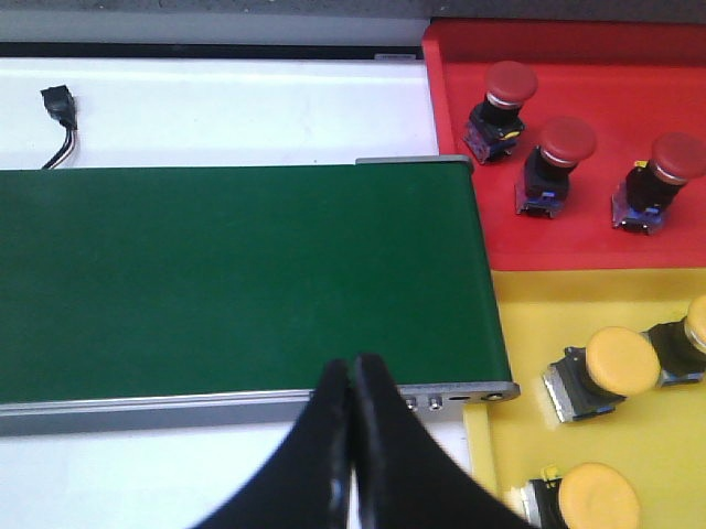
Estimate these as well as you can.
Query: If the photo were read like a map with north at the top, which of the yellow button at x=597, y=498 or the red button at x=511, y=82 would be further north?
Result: The red button.
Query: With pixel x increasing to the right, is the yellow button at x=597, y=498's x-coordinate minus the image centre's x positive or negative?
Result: Positive.
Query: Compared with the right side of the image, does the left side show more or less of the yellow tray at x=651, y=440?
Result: Less.
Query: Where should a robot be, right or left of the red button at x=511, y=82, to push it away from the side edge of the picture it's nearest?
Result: Right.
